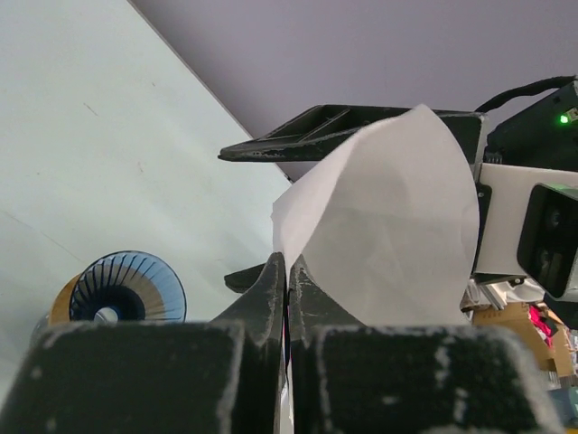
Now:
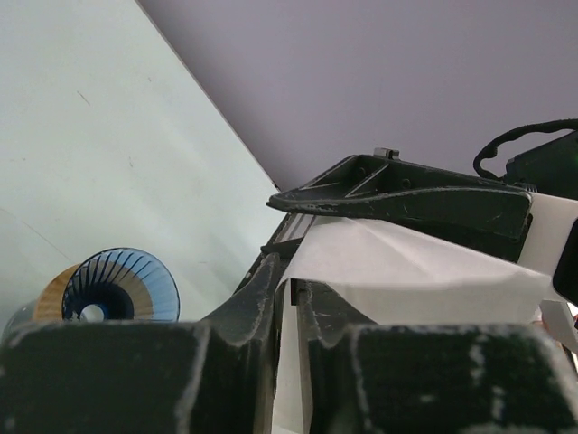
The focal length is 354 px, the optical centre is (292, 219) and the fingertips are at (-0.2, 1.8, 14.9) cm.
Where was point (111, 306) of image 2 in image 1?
[123, 307]
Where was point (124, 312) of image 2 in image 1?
[135, 313]
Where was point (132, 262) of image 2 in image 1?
[137, 264]
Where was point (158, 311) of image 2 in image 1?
[168, 310]
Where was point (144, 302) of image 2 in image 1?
[155, 302]
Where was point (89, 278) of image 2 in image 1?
[97, 282]
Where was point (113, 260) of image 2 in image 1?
[118, 263]
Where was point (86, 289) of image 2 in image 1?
[96, 293]
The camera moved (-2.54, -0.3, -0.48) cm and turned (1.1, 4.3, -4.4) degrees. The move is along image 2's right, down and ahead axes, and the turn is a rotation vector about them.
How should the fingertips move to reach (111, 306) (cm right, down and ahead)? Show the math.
In image 1: (123, 307)
Lens distortion: small
Corrected for the turn = (123, 307) rotated by (-1.1, -4.3, 4.4) degrees = (81, 303)
Disparity in x = 81 − 111 = -30 px
Pixels from centre = 81 − 292 = -211 px
Depth = (focal length × move right − pixels from centre × move ahead) ÷ disparity = (354 × (-2.54) − (-211) × (-0.48)) ÷ (-30) = (-899.16 − 101.28) ÷ (-30) = -1000.44 ÷ (-30) = 33.3 cm
Right of the camera ≈ -17.2 cm
Down from the camera ≈ 8.2 cm
From the fingertips = (right, down, depth) − fingertips = (-17.2, 8.2, 33.3) − (-0.2, 1.8, 14.9) = (-17.0, 6.4, 18.4) cm
Would the fingertips close on that exact spot? no
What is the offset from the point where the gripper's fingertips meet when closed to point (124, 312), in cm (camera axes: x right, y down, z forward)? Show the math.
In image 1: (135, 313)
Lens distortion: small
Corrected for the turn = (135, 313) rotated by (-1.1, -4.3, 4.4) degrees = (94, 310)
Disparity in x = 94 − 124 = -30 px
Pixels from centre = 94 − 292 = -198 px
Depth = (focal length × move right − pixels from centre × move ahead) ÷ disparity = (354 × (-2.54) − (-198) × (-0.48)) ÷ (-30) = (-899.16 − 95.04) ÷ (-30) = -994.2 ÷ (-30) = 33.1 cm
Right of the camera ≈ -15.9 cm
Down from the camera ≈ 8.7 cm
From the fingertips = (right, down, depth) − fingertips = (-15.9, 8.7, 33.1) − (-0.2, 1.8, 14.9) = (-15.7, 6.9, 18.2) cm
Would the fingertips close on that exact spot? no
